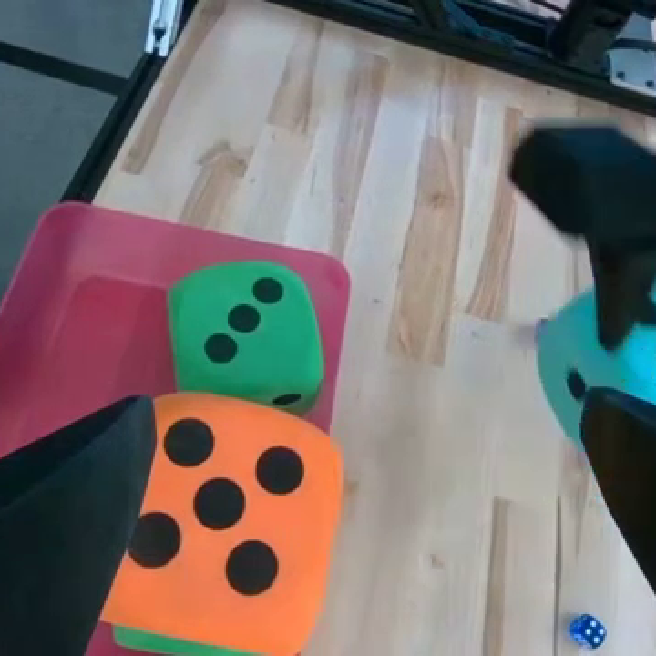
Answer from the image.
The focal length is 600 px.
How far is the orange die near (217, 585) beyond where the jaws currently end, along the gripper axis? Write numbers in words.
forty-nine millimetres

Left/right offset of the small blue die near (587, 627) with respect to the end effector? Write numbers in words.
one hundred forty-three millimetres to the right

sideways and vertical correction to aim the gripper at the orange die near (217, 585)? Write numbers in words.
forty-five millimetres to the left; eighty-six millimetres down

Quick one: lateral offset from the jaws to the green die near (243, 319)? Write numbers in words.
fifty-five millimetres to the left

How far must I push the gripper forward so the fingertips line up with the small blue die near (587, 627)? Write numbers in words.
one hundred sixty-seven millimetres

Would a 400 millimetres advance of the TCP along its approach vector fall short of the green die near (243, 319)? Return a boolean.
false

